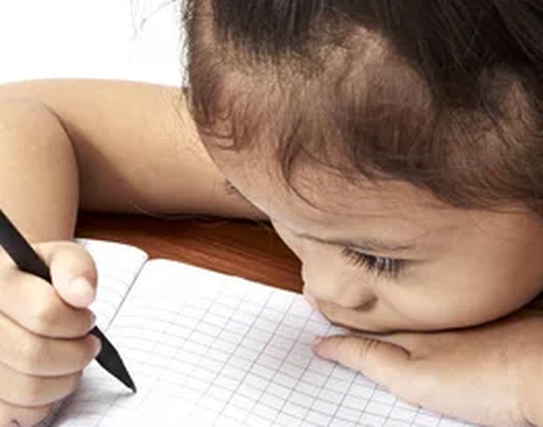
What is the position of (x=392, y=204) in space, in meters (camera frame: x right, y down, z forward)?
(0.05, 0.00, 0.77)

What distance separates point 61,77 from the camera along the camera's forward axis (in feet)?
3.56

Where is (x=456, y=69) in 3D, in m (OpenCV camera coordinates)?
(0.07, -0.06, 0.72)

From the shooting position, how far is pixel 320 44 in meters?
0.73

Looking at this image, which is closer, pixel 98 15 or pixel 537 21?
pixel 537 21

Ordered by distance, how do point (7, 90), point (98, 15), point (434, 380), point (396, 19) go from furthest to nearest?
1. point (98, 15)
2. point (7, 90)
3. point (434, 380)
4. point (396, 19)

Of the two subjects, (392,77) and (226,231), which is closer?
(392,77)

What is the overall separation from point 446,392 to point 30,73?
0.45 metres

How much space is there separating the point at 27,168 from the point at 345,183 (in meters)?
0.24

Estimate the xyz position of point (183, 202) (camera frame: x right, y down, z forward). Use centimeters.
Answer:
(-5, -1, 97)

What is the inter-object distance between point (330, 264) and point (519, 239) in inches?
3.4

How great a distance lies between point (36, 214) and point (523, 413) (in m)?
0.26

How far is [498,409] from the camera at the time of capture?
32.9 inches

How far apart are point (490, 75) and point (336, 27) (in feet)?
0.21

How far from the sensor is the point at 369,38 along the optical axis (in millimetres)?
721

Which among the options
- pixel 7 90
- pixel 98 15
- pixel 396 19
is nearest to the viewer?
pixel 396 19

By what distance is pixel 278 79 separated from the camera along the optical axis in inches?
29.2

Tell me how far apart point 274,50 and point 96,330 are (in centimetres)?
17

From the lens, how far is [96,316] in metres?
0.87

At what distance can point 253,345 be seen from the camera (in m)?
0.88

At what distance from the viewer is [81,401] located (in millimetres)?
818

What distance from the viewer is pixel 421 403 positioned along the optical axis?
85cm

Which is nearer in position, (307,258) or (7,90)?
(307,258)
